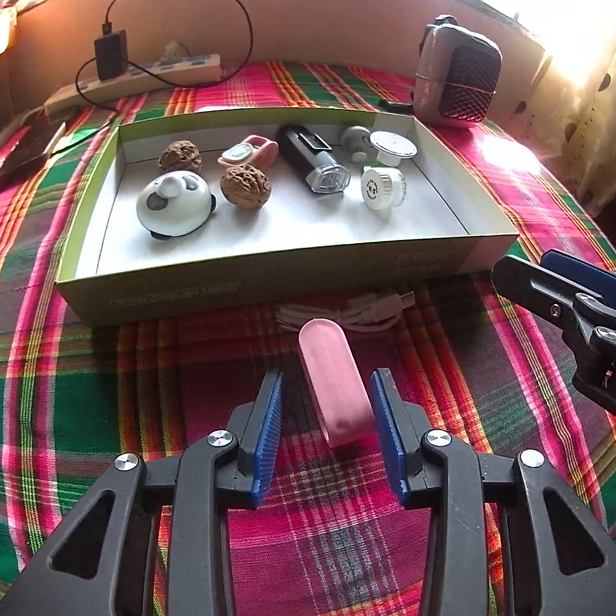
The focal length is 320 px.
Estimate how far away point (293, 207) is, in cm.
18.7
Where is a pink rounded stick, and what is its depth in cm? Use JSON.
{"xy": [338, 392], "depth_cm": 10.7}
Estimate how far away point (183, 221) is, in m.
0.154
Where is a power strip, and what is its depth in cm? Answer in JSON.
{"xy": [190, 72], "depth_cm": 29.3}
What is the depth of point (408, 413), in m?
0.091
